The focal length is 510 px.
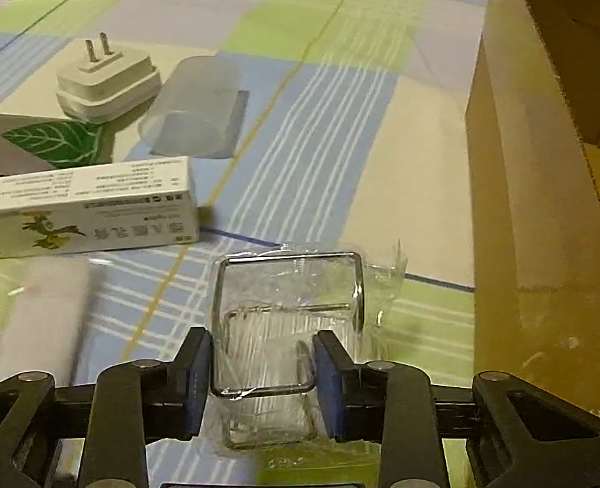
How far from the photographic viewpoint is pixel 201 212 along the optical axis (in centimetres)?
28.6

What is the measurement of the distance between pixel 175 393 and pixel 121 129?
0.276m

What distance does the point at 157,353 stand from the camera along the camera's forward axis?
0.754ft

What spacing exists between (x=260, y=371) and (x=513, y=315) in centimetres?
9.3

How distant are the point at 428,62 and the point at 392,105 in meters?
0.070

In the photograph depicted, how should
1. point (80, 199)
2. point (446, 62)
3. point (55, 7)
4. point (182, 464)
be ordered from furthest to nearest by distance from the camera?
1. point (55, 7)
2. point (446, 62)
3. point (80, 199)
4. point (182, 464)

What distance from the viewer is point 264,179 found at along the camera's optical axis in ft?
0.987

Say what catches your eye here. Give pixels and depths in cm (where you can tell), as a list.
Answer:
- tabletop [332,29]: 41.6 cm
- matt brown corrugated cardboard box [533,181]: 16.3 cm
- clear wrapped wire holder [287,328]

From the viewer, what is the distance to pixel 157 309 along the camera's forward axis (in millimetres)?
245

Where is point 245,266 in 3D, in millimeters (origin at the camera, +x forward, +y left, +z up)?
(161, 17, -7)

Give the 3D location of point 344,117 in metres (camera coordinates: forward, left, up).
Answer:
(0.338, -0.030, 0.084)

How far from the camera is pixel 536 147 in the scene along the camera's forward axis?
0.163 m

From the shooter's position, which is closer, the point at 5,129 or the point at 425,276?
the point at 425,276

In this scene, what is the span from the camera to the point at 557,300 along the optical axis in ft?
0.425

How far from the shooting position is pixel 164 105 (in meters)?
0.322

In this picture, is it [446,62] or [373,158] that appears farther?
[446,62]

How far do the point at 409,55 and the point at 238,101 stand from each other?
5.76 inches

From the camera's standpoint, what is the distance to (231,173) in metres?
0.304
